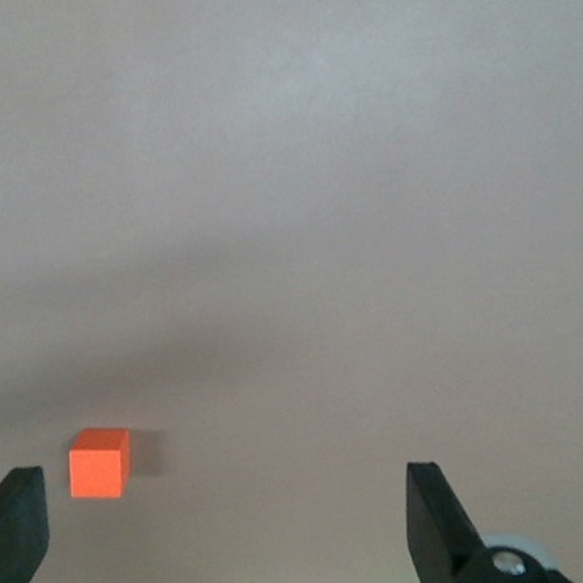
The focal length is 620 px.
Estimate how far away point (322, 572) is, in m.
0.678
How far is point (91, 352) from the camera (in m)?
0.627
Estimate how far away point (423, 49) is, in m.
0.589
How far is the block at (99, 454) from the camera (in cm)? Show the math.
Actual size ≈ 6.6 cm
Endpoints: (99, 428), (99, 496)
Apparent size = 496 − 428 = 68 px
Distance from the camera = focal length × actual size ÷ apparent size = 620 × 6.6 ÷ 68 = 60.2 cm
